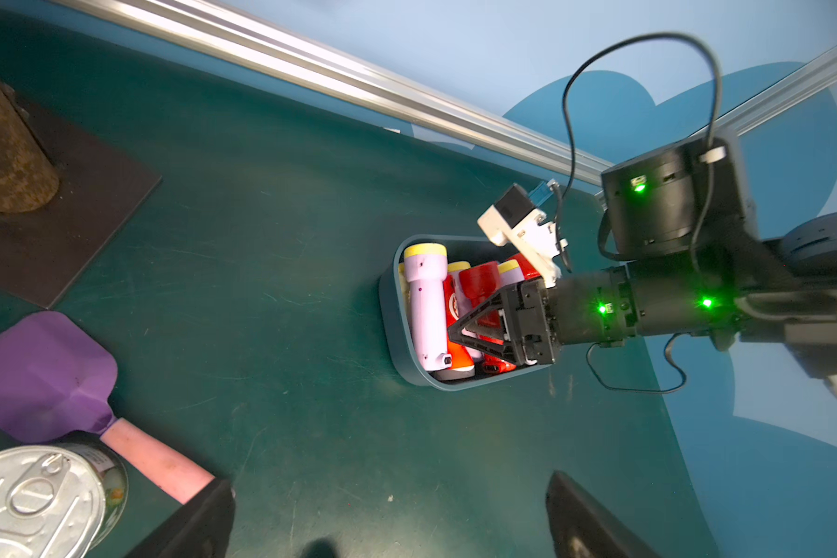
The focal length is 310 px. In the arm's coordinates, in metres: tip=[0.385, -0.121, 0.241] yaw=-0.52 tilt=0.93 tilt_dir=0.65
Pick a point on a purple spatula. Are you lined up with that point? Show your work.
Purple spatula: at (39, 372)
Going straight down, the gripper lands at: (274, 439)
Offset right in the picture ≈ -0.163 m
Offset up in the picture ≈ 0.044 m
Picture right, in the arm's axes = (cos(yaw), sin(yaw)) = (cos(-0.52), sin(-0.52)) = (0.868, -0.497)
Picture up, in the arm's axes = (-sin(yaw), cos(yaw)) = (0.497, 0.868)
Move = offset right × picture right + offset up × picture up = -0.163 × (0.868, -0.497) + 0.044 × (0.497, 0.868) = (-0.120, 0.119) m
Target = tip + move = (0.385, -0.121) + (-0.120, 0.119) = (0.265, -0.002) m
Length of the move = √((-0.120)² + 0.119²) = 0.169 m
Lined up (within 0.02 m)? 0.169 ≥ 0.02, so no
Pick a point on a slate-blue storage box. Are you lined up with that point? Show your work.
Slate-blue storage box: at (388, 333)
Going straight down, the gripper lands at: (274, 439)
Offset right in the picture ≈ 0.108 m
Offset up in the picture ≈ 0.101 m
Picture right, in the arm's axes = (cos(yaw), sin(yaw)) = (cos(-0.52), sin(-0.52)) = (0.868, -0.497)
Picture up, in the arm's axes = (-sin(yaw), cos(yaw)) = (0.497, 0.868)
Move = offset right × picture right + offset up × picture up = 0.108 × (0.868, -0.497) + 0.101 × (0.497, 0.868) = (0.144, 0.034) m
Target = tip + move = (0.385, -0.121) + (0.144, 0.034) = (0.529, -0.087) m
Length of the move = √(0.144² + 0.034²) = 0.148 m
Lined up (within 0.02 m)? 0.148 ≥ 0.02, so no
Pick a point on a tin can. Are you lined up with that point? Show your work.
Tin can: at (25, 501)
Going straight down, the gripper lands at: (274, 439)
Offset right in the picture ≈ -0.137 m
Offset up in the picture ≈ -0.026 m
Picture right, in the arm's axes = (cos(yaw), sin(yaw)) = (cos(-0.52), sin(-0.52)) = (0.868, -0.497)
Picture up, in the arm's axes = (-sin(yaw), cos(yaw)) = (0.497, 0.868)
Move = offset right × picture right + offset up × picture up = -0.137 × (0.868, -0.497) + (-0.026) × (0.497, 0.868) = (-0.132, 0.046) m
Target = tip + move = (0.385, -0.121) + (-0.132, 0.046) = (0.253, -0.075) m
Length of the move = √((-0.132)² + 0.046²) = 0.140 m
Lined up (within 0.02 m)? 0.140 ≥ 0.02, so no
